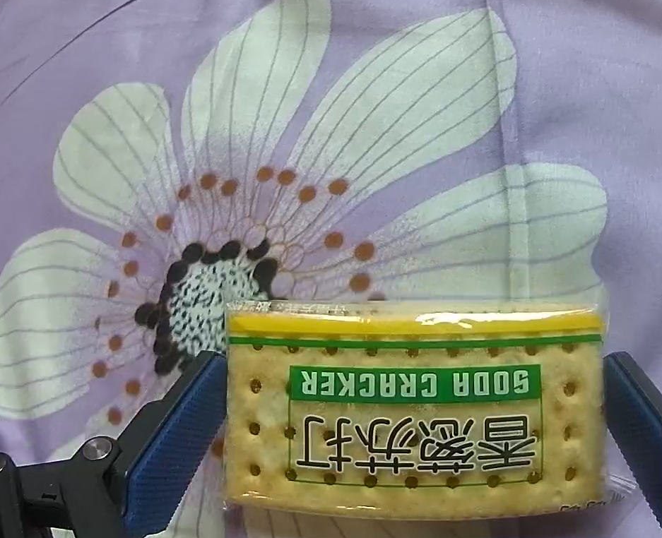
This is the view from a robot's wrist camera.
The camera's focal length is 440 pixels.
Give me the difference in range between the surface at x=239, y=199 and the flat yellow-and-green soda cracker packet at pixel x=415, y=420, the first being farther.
Approximately 0.047 m.
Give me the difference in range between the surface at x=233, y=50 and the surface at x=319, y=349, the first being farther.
Approximately 0.058 m.
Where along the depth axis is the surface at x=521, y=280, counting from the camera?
Approximately 0.118 m.
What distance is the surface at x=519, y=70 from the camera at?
Approximately 0.136 m.
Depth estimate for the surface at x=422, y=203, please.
Approximately 0.131 m.
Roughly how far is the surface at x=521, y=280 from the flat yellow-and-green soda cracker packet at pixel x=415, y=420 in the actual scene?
Approximately 0.053 m.
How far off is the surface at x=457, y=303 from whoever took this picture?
Approximately 0.121 m.
